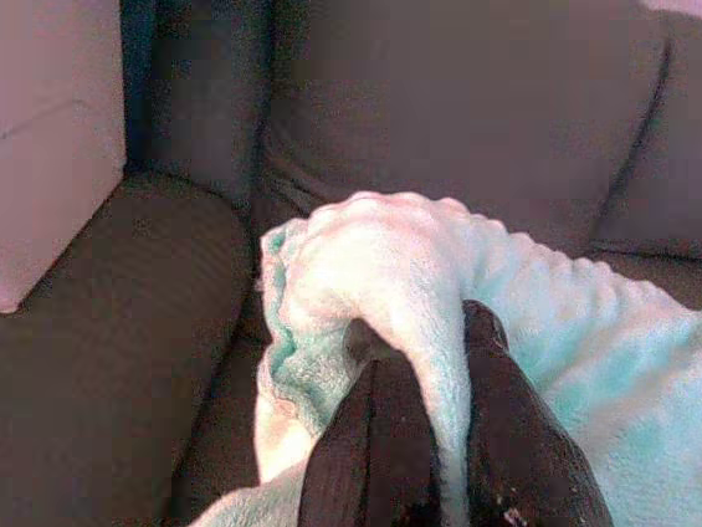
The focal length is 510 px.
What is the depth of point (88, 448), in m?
0.321
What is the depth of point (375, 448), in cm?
6.3
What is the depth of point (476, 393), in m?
0.070
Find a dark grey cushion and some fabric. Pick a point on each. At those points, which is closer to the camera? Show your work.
Dark grey cushion: pixel (107, 357), depth ~ 37.4 cm
Fabric: pixel (505, 106), depth ~ 59.7 cm
Compare the depths: 37.4 < 59.7
Answer: dark grey cushion
